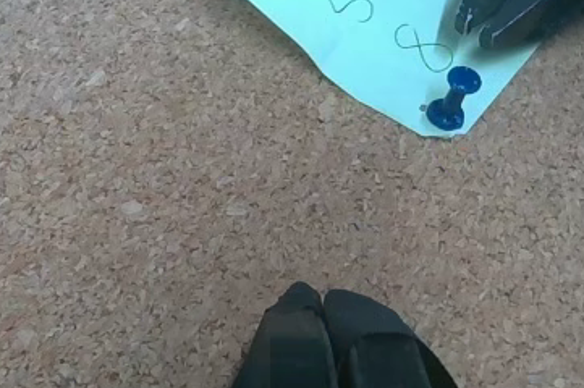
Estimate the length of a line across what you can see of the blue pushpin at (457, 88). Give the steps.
Actual size ≈ 1.3 cm
Edges: (439, 126), (468, 68)
Apparent size = √((468 - 439)² + (126 - 68)²) = 65 px
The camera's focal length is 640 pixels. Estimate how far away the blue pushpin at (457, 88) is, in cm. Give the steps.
Depth = focal length × actual size / apparent size = 640 × 1.3 / 65 = 12.8 cm
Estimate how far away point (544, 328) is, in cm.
10.7
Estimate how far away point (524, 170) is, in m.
0.127
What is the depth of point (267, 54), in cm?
14.2
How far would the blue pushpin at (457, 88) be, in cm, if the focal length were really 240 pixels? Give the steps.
Depth = focal length × actual size / apparent size = 240 × 1.3 / 65 = 4.8 cm
